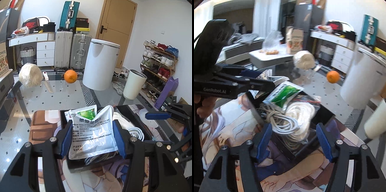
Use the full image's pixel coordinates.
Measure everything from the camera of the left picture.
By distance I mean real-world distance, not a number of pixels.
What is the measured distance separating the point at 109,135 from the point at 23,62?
2006 millimetres

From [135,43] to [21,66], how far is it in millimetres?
2731

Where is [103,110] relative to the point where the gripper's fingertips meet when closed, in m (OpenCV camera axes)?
(0.013, -0.017, 0.000)

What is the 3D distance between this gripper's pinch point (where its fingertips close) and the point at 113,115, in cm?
8.3

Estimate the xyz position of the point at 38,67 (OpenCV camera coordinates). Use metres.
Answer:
(-0.273, -0.135, 0.355)

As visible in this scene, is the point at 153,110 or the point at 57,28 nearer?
the point at 153,110

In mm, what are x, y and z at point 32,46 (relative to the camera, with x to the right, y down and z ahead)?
(-1206, -956, 1226)

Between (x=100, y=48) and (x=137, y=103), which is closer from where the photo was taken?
(x=100, y=48)

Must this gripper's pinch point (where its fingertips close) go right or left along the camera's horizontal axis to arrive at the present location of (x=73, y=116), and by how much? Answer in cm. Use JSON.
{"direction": "left", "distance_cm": 2.6}

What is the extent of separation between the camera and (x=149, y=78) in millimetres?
1459

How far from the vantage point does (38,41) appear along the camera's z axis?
1.126 meters

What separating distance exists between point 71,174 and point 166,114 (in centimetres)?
23.2

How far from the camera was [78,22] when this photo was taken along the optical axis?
1247mm

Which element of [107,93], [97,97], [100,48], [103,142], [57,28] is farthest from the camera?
[57,28]

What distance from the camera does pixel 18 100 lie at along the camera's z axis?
24.9 centimetres

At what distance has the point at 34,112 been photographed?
23.2 cm

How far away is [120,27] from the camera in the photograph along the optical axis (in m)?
1.743

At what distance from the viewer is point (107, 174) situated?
0.140 metres

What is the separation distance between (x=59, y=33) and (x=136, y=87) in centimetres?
150.8

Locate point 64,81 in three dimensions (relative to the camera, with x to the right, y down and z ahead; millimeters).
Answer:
(-153, -69, 421)

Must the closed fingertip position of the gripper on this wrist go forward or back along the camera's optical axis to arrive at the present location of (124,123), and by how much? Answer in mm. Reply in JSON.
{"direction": "forward", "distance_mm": 55}

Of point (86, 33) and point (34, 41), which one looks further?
point (86, 33)

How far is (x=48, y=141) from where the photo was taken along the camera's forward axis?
0.068 metres

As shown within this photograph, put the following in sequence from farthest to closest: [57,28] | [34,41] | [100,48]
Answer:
[57,28], [34,41], [100,48]

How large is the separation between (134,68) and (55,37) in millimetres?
1879

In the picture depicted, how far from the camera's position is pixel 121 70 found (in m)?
2.355
